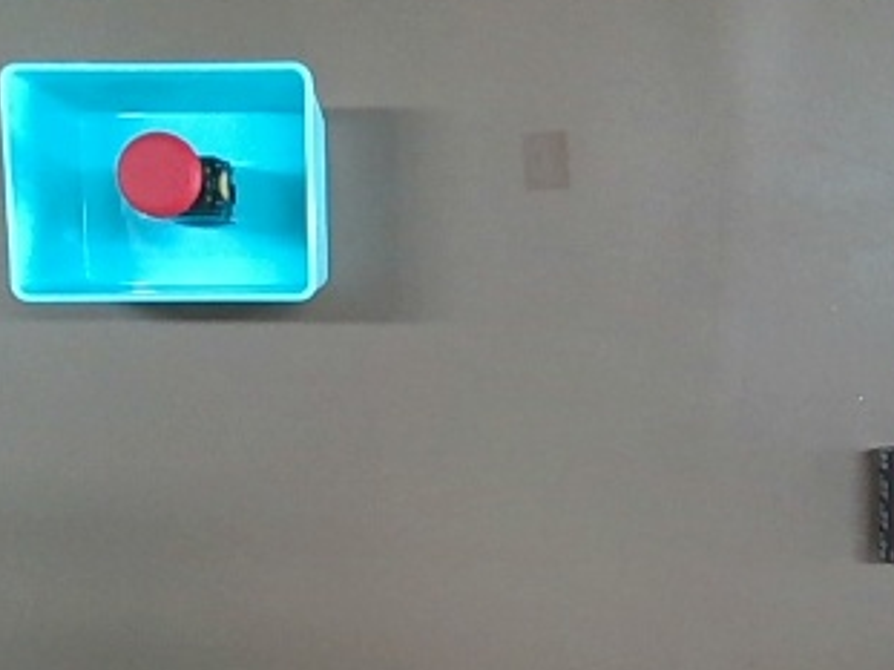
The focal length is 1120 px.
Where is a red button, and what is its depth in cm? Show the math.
Position in the image: (162, 173)
Edge pixels: (160, 133), (160, 217)
Span in pixels = 217 - 133 = 84 px
Actual span ≈ 3.7 cm
Depth = focal length × actual span / span in pixels = 1120 × 3.7 / 84 = 49.3 cm
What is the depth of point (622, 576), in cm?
61.4
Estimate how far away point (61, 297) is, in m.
0.524
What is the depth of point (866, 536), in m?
0.612
